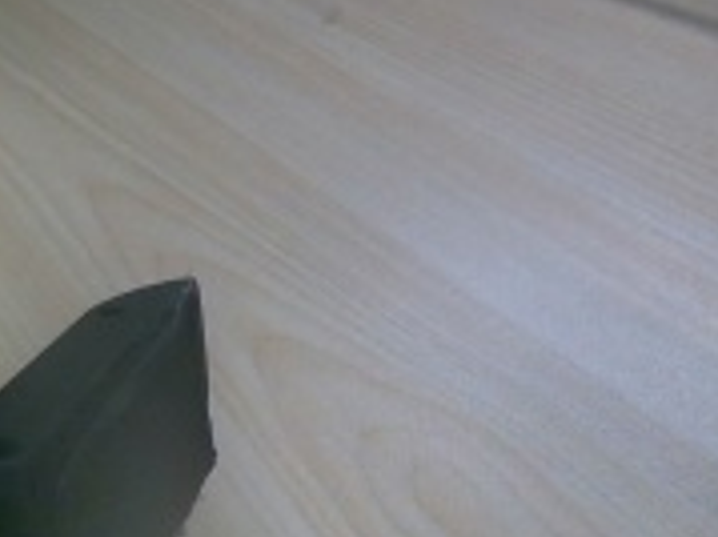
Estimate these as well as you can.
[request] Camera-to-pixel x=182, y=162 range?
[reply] Depth: 24.2 centimetres.
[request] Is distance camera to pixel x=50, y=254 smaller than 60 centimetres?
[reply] Yes
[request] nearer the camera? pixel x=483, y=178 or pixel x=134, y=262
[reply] I'd say pixel x=483, y=178.
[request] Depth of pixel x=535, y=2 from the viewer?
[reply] The camera is 21.5 centimetres from pixel x=535, y=2.
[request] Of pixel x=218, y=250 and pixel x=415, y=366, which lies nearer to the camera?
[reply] Looks like pixel x=415, y=366.
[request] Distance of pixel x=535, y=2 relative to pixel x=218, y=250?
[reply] The distance is about 10.0 centimetres.
